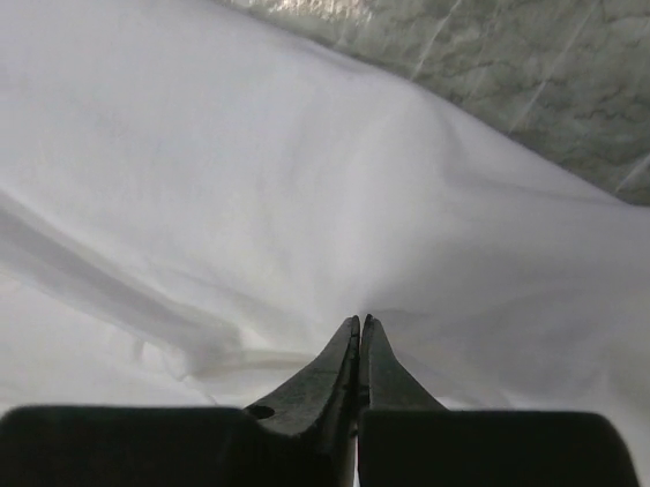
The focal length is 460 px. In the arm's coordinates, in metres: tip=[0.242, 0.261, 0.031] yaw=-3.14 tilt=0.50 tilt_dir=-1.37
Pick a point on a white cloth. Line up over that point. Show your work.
White cloth: pixel (290, 172)
Going straight down, the gripper lands at: (367, 316)
Gap right in the picture: about -0.025 m
Gap up in the picture: about 0.048 m
Picture right, in the arm's axes = (cos(yaw), sin(yaw)) = (cos(-3.14), sin(-3.14)) = (-1.000, -0.002)
Picture up, in the arm's axes = (-sin(yaw), cos(yaw)) = (0.002, -1.000)
Move = gap right * picture right + gap up * picture up = -0.025 * (-1.000, -0.002) + 0.048 * (0.002, -1.000) = (0.025, -0.048) m
Target = tip + move = (0.242, 0.261) + (0.025, -0.048) = (0.267, 0.213) m
Distance to move = sqrt(0.025^2 + (-0.048)^2) = 0.054 m
Lined up already (within 0.02 m)? 0.054 >= 0.02, so no
